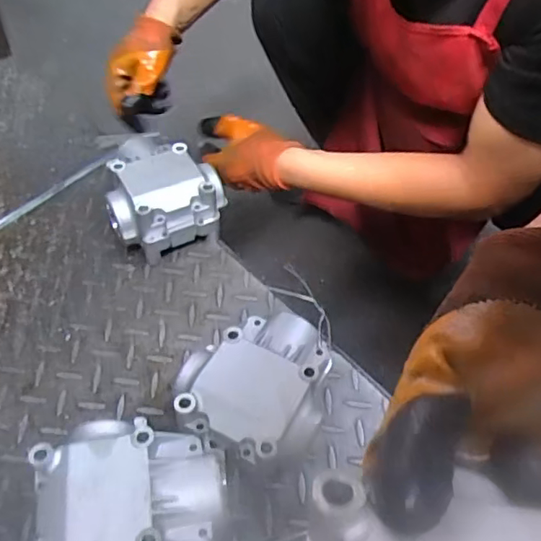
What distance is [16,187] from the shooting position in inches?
29.23

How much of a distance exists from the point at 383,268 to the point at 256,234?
251 mm

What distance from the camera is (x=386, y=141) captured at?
0.79 meters

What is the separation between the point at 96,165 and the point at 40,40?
3.787 ft

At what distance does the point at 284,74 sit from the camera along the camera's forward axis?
897 mm

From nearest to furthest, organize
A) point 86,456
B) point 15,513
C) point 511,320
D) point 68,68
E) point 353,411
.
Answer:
point 511,320 → point 86,456 → point 15,513 → point 353,411 → point 68,68

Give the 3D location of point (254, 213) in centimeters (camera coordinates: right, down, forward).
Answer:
(-3.1, -11.0, 105.5)

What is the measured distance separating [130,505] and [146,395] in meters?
0.16

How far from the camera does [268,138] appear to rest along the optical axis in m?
0.67

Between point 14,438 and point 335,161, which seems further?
point 335,161

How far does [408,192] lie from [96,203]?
400mm

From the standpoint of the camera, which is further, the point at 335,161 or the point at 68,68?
the point at 68,68

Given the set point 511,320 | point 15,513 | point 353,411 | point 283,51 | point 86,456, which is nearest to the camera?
point 511,320

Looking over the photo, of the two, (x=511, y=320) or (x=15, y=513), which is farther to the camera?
(x=15, y=513)

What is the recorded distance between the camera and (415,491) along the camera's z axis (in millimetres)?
172

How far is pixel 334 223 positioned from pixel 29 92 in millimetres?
580

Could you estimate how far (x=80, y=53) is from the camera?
1.76 m

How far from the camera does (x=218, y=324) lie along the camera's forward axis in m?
0.62

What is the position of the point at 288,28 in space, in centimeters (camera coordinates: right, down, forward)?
(2.8, -37.4, 84.2)

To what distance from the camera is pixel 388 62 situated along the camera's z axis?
0.66 metres

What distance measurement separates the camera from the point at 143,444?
0.44 meters

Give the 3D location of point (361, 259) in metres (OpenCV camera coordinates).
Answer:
(0.174, -0.021, 1.038)

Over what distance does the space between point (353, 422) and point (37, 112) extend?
0.67 metres
